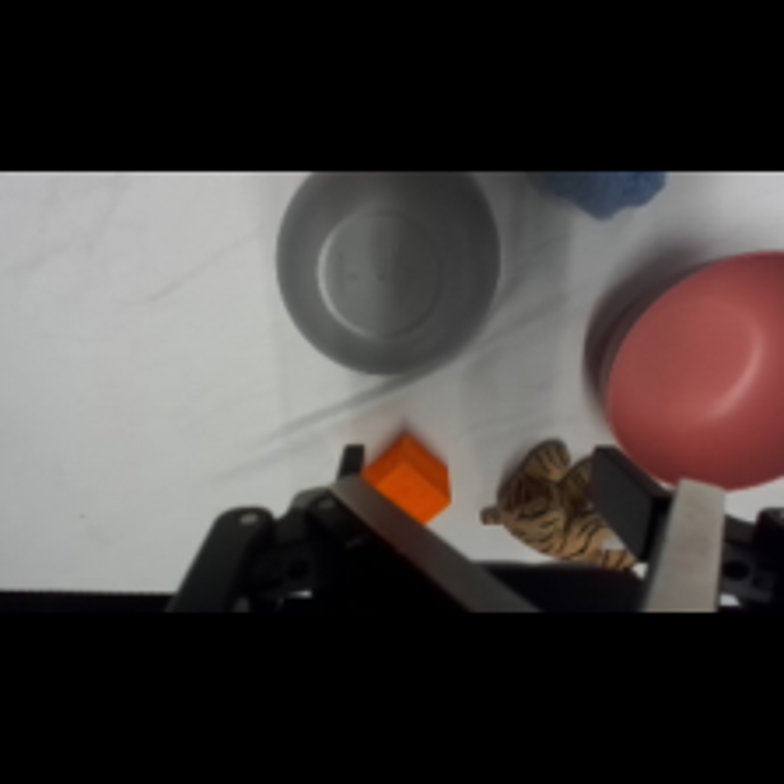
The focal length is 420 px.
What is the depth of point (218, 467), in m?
0.413
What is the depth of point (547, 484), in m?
0.387
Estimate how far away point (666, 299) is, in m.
0.332
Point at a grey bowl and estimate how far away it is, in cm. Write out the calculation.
Pixel: (386, 274)
Edges: (281, 273), (498, 273)
Span in the image = 498 - 281 = 217 px
Actual span ≈ 16.7 cm
Depth = focal length * actual span / span in the image = 420 * 16.7 / 217 = 32.3 cm
